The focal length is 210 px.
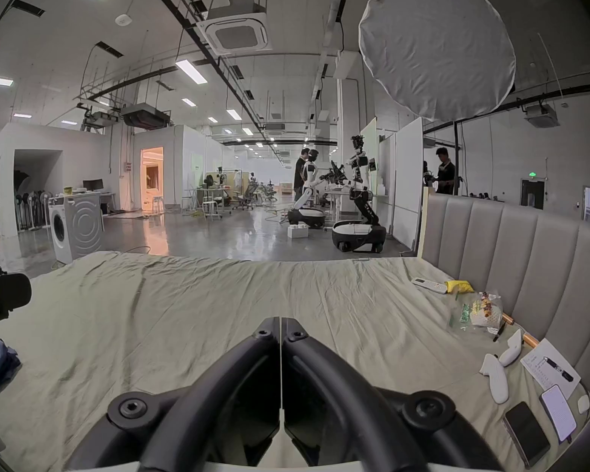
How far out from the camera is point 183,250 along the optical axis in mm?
2890

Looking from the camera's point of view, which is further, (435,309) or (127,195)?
(127,195)

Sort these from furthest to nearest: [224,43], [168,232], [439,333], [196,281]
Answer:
[168,232], [224,43], [196,281], [439,333]

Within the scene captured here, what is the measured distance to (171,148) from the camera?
608.2 centimetres

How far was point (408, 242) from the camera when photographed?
271.4 centimetres

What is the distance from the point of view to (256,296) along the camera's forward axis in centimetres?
69.7

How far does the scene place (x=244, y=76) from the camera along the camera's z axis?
5818 mm

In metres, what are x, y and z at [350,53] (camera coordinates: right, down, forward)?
(1.118, -3.464, 3.019)

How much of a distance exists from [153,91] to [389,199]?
7.684 metres

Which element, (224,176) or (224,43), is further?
(224,176)

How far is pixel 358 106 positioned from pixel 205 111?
17.761 ft

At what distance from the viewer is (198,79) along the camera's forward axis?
12.232 feet

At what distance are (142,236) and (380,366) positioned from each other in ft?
14.433

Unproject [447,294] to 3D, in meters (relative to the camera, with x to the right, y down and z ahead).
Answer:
(0.568, 0.219, 0.650)

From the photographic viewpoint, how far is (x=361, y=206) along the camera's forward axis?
2.770m

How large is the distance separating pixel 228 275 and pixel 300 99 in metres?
7.822

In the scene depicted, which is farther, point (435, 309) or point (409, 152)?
point (409, 152)

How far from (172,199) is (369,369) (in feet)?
24.751

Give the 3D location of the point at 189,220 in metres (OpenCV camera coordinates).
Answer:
(-2.707, -0.389, 5.050)

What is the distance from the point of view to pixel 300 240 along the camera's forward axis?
3414 mm

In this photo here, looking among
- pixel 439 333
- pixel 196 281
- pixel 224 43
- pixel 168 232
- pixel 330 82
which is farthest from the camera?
pixel 330 82

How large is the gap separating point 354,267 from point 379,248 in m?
1.939

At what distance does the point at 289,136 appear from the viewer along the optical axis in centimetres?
716.1
